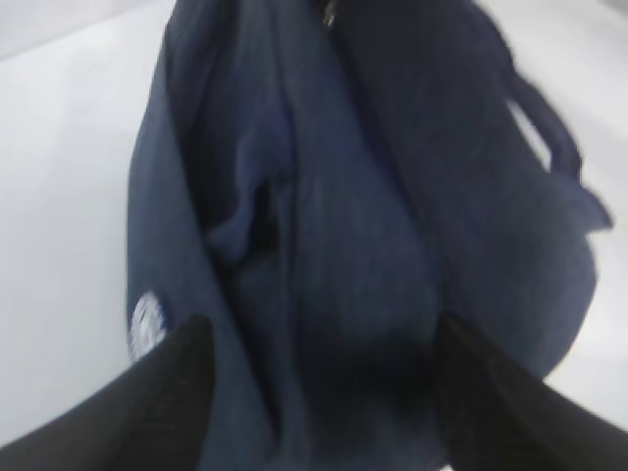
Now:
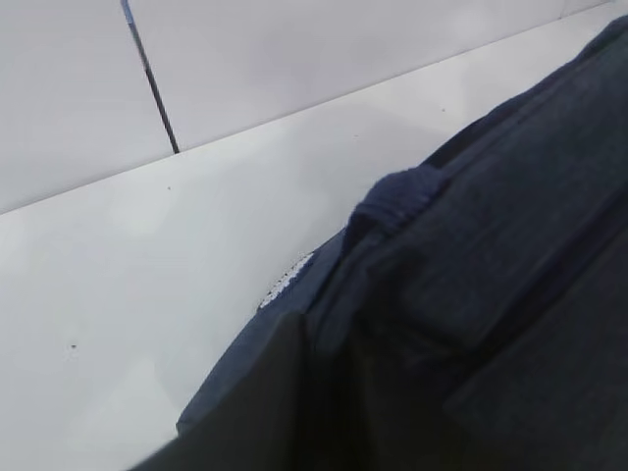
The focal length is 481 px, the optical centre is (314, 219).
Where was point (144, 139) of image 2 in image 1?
out of view
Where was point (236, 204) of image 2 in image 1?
out of view
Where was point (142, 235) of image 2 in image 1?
out of view
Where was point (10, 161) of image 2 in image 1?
out of view
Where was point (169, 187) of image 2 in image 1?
out of view
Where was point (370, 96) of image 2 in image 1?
[20, 70]
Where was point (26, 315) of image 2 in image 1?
out of view
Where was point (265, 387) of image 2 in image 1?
on the gripper
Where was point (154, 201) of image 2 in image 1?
out of view
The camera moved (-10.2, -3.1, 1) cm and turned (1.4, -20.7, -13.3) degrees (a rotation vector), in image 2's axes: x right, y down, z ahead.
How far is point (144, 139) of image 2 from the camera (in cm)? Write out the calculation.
Match in image 1: out of view, so can't triangulate
Estimated depth ≈ 38.4 cm
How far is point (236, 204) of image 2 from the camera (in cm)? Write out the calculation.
Match in image 1: out of view, so can't triangulate
Estimated depth ≈ 36.9 cm
